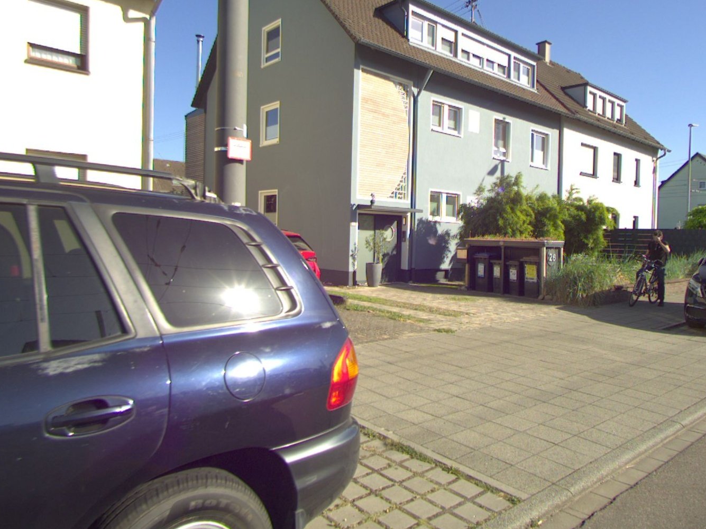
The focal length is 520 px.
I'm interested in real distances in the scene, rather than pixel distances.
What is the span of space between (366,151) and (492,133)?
20.8 feet

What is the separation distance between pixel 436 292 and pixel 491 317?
3829 mm

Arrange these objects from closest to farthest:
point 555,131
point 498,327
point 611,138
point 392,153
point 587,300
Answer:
1. point 498,327
2. point 587,300
3. point 392,153
4. point 555,131
5. point 611,138

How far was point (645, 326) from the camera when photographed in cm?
937

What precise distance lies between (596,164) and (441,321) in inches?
753

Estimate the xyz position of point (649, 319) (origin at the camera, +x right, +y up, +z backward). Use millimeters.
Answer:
(5631, -1003, -10018)

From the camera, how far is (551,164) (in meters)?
21.9

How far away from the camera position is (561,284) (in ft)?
41.7

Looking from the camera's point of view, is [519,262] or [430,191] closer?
[519,262]

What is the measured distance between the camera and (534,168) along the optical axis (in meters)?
21.0

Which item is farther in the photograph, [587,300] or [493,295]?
[493,295]

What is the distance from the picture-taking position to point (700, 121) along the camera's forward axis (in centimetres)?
3248

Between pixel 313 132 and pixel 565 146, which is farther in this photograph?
pixel 565 146

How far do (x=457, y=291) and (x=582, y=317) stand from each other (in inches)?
161

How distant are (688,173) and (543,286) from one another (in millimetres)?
62597

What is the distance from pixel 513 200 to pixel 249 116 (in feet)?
38.6

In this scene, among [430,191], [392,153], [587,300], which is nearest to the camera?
[587,300]

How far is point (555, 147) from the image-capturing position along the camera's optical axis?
865 inches

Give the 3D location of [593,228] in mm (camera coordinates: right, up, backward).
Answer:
(9065, 1323, -19684)

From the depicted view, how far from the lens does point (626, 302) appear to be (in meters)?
12.4

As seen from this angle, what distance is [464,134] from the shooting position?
17.9 m

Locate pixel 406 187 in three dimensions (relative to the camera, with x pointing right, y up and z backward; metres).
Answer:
(1.69, 2.33, -16.42)

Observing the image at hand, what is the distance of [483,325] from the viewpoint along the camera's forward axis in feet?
28.7
